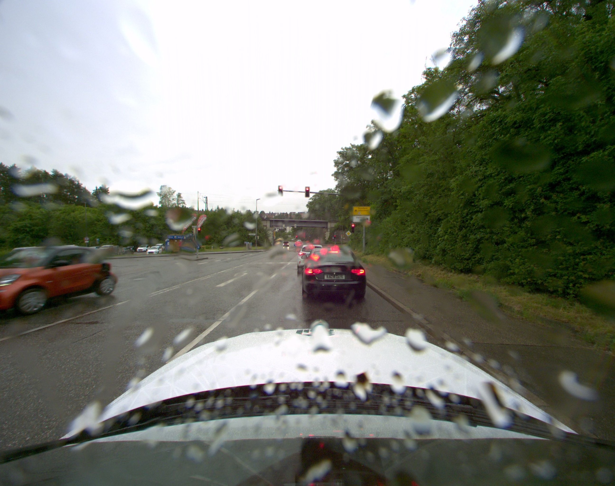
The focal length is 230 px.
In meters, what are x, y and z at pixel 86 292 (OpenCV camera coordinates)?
(-6.32, 1.39, 6.45)

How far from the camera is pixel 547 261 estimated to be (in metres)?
5.47

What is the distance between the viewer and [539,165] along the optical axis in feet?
19.3

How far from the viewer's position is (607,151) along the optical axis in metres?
4.00

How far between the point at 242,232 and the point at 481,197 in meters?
60.6

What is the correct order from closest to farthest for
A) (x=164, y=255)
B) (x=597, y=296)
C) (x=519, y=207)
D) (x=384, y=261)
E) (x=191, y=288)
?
(x=597, y=296)
(x=519, y=207)
(x=191, y=288)
(x=384, y=261)
(x=164, y=255)

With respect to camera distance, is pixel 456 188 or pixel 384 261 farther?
pixel 384 261

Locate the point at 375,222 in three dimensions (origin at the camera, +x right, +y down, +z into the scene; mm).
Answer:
(6479, -1896, 23584)

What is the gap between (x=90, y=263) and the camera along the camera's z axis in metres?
6.58

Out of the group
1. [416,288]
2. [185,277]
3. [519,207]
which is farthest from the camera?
[185,277]

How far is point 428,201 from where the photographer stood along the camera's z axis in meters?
10.8

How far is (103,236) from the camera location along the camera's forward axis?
54447mm

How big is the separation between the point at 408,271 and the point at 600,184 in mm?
7091

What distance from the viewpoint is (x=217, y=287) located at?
8042 millimetres

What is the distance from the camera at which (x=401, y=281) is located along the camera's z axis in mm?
8522

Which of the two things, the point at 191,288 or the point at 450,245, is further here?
the point at 450,245

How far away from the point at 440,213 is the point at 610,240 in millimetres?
5508

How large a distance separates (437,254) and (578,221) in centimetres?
528

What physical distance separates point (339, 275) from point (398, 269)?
7.19 m

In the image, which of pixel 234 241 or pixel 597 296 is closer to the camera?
pixel 597 296

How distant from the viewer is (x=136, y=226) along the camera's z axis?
5359cm

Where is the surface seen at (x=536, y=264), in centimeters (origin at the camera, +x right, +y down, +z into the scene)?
(511, 50, 523)

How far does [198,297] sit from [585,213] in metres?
8.95
